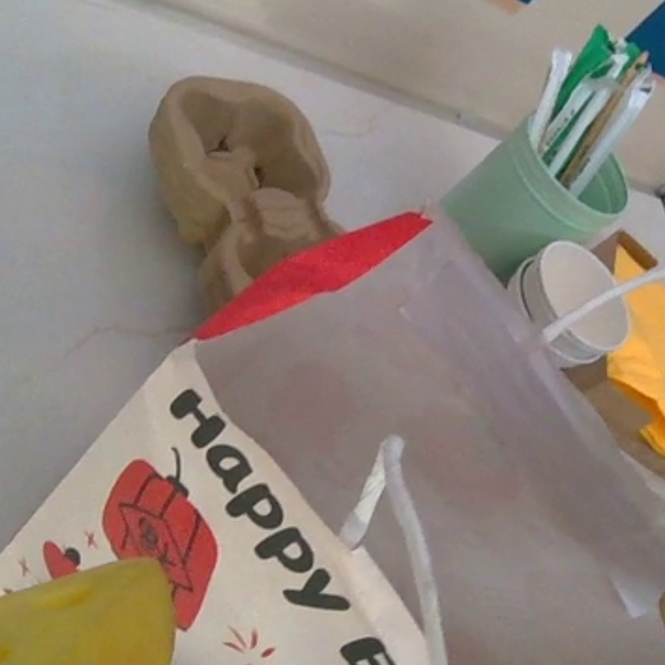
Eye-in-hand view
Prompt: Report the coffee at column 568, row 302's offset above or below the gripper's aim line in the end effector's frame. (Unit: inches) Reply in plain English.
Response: For the arm to point straight at the coffee at column 568, row 302, its up/down shift in the gripper frame is 5.3 inches down.

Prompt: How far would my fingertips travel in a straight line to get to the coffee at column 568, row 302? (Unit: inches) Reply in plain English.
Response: The Euclidean distance from the gripper fingertips to the coffee at column 568, row 302 is 16.8 inches.

